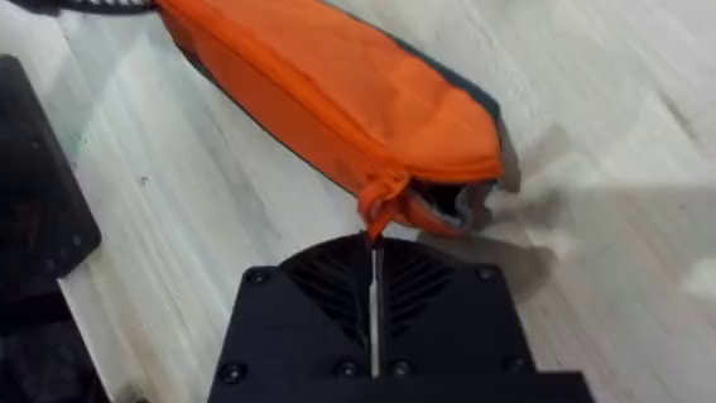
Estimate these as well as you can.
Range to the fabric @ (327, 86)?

approximately 20.3 cm

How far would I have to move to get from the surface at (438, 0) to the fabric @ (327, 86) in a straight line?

approximately 10.9 cm

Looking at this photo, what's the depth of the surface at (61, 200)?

approximately 39.5 cm

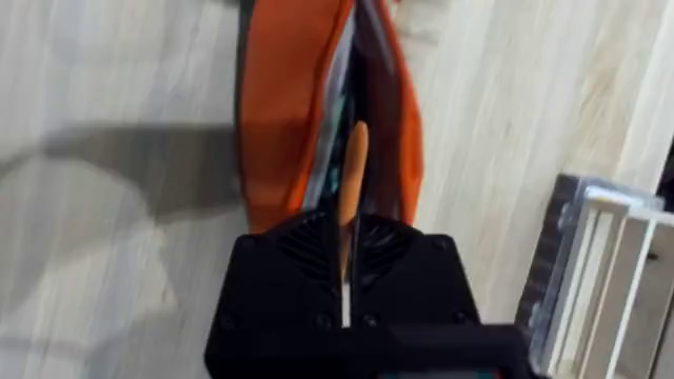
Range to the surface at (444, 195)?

approximately 35.3 cm

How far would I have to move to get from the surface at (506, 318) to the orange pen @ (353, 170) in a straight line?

approximately 31.2 cm

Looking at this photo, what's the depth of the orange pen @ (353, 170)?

approximately 19.5 cm

